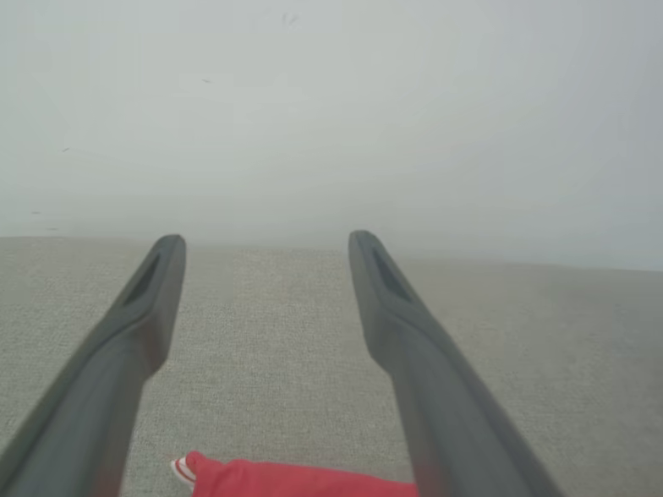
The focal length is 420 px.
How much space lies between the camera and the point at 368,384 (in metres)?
0.332

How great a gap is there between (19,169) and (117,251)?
317mm

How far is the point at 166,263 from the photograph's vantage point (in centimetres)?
8.9

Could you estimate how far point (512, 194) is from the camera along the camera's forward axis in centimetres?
72.5

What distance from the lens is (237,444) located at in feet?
0.893

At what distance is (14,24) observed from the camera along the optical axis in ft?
1.616

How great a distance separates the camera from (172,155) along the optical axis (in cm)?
61.3

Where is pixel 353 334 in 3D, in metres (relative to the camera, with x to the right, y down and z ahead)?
(0.018, 0.075, 0.378)

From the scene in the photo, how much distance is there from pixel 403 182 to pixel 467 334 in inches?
13.27

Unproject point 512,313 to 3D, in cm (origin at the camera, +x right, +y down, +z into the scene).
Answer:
(18.2, 6.4, 44.8)

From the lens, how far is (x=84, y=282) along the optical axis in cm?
38.6

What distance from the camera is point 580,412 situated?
1.125ft

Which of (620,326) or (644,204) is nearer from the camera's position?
(620,326)

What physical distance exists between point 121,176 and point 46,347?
1.253ft

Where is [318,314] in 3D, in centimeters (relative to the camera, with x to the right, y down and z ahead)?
(-1.3, 6.0, 39.7)

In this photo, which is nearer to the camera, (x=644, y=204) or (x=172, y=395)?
(x=172, y=395)

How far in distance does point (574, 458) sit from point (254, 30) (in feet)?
1.875

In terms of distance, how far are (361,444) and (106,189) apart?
55.7 cm

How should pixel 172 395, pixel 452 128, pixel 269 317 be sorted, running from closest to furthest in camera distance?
pixel 172 395 < pixel 269 317 < pixel 452 128

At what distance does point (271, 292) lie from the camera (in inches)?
16.40

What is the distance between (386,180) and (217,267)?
0.341 m

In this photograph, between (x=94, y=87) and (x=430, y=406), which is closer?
(x=430, y=406)

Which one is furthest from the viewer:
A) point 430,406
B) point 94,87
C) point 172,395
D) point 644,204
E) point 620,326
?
point 644,204
